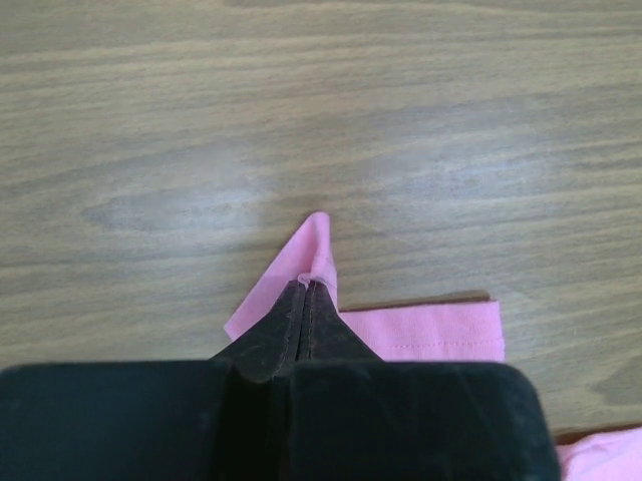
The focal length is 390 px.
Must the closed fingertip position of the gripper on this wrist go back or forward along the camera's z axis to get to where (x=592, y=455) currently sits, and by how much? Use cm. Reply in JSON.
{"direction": "forward", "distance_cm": 2.4}

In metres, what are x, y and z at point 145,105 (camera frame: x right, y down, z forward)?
(-0.063, -0.050, 0.138)

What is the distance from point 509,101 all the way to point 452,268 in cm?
6.6

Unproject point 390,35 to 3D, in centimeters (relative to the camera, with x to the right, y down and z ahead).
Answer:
(2.4, -7.5, 13.9)

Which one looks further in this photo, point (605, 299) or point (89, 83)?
point (605, 299)

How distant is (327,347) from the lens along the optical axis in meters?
0.08

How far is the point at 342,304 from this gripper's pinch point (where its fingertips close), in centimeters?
1.6

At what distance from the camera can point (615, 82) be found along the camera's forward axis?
147 millimetres

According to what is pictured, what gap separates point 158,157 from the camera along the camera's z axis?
0.14m

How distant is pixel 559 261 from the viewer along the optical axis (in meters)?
0.16

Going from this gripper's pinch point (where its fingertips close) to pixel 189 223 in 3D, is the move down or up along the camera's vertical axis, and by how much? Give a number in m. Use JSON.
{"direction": "up", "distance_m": 0.024}

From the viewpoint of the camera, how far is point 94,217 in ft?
0.47

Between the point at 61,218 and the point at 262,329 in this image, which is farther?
the point at 61,218

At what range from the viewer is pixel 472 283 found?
15.7 cm

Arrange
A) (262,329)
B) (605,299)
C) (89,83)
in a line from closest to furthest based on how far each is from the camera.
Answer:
(262,329) < (89,83) < (605,299)

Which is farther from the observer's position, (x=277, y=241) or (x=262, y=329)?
(x=277, y=241)

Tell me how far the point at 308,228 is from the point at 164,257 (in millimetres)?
56

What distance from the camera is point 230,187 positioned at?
0.14m

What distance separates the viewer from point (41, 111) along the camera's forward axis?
13.6 cm

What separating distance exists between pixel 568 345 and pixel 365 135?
4.82 inches

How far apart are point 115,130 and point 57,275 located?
0.06 m

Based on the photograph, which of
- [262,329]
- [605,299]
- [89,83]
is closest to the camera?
[262,329]

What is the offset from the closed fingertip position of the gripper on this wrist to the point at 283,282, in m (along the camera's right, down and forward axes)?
(-0.010, -0.002, 0.001)

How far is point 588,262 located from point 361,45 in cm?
12.4

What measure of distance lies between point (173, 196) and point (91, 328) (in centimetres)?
6.1

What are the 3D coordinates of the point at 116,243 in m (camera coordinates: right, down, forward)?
(-0.077, -0.001, 0.146)

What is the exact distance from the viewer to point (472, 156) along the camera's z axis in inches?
5.84
